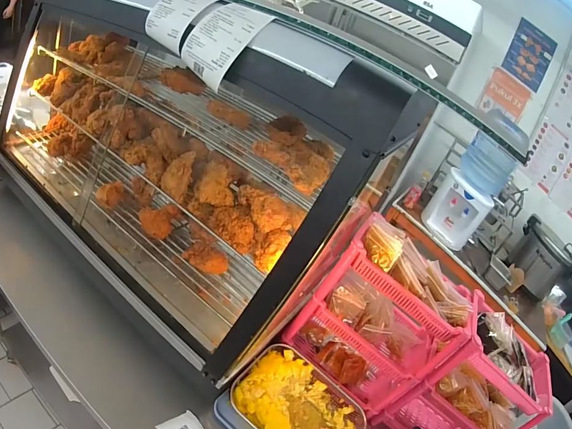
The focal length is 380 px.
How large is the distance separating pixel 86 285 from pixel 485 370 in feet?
2.856

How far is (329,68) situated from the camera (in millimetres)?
487

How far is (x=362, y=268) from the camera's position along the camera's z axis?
0.680 meters

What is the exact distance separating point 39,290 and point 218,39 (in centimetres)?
71.7

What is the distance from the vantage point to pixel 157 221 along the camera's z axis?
0.729m

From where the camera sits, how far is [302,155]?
663mm

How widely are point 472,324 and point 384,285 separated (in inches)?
8.01

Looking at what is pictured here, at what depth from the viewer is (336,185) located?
489mm

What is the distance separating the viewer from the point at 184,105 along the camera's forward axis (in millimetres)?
760

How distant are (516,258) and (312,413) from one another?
84.15 inches

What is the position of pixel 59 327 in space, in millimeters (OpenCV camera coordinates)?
(-529, 266, 744)

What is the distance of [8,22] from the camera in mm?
3190

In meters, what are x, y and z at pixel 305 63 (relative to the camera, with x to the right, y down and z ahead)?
(0.036, -0.206, 0.492)

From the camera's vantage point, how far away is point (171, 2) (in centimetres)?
52.8

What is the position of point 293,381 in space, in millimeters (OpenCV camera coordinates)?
(28, 345, 740)

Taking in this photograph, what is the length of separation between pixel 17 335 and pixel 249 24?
1.476m

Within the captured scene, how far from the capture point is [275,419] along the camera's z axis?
62.9cm

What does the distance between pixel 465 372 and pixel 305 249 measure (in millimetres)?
513
